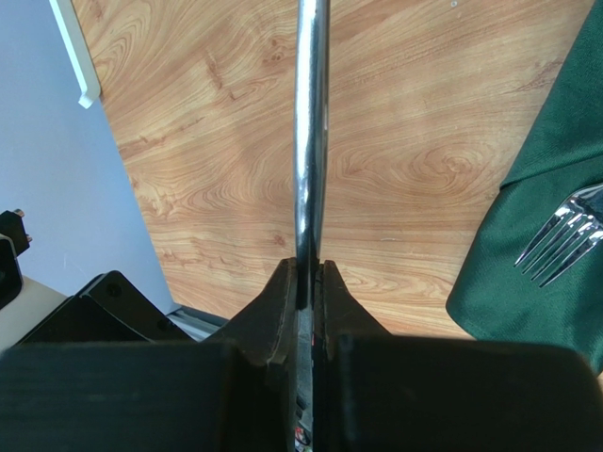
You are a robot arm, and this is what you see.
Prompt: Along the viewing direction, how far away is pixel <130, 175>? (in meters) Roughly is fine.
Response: The camera is 0.63 meters from pixel <130, 175>.

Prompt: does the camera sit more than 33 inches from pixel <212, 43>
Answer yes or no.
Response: no

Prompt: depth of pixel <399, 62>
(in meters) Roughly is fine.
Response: Maybe 0.24 meters.

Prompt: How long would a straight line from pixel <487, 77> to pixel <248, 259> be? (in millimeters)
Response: 312 millimeters or so.

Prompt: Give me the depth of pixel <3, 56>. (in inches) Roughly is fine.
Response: I'd say 22 inches.

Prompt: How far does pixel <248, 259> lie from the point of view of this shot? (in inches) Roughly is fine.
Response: That's 18 inches.

